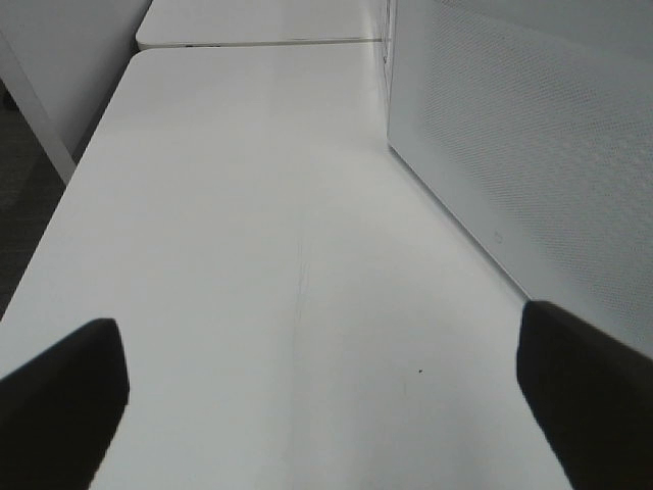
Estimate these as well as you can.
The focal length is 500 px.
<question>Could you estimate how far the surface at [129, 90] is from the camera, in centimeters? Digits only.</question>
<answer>64.5</answer>
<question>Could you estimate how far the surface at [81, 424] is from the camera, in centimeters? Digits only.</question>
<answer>10.1</answer>
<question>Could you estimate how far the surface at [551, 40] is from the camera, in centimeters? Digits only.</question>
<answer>29.3</answer>
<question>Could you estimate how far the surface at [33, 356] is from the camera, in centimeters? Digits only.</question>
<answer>39.7</answer>
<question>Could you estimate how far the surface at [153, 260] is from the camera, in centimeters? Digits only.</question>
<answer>45.6</answer>
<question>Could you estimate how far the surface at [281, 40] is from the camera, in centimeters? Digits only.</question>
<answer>70.7</answer>
